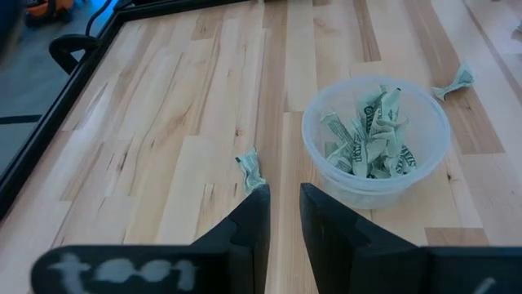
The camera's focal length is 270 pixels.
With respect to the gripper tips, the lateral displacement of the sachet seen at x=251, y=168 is 2.3 centimeters left.
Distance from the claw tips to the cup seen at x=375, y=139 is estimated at 13.9 centimeters.
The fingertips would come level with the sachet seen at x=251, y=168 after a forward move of 17.2 centimeters.
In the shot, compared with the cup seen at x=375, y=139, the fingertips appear lower.
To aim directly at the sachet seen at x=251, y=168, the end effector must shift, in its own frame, down.
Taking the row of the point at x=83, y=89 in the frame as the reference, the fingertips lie below it.
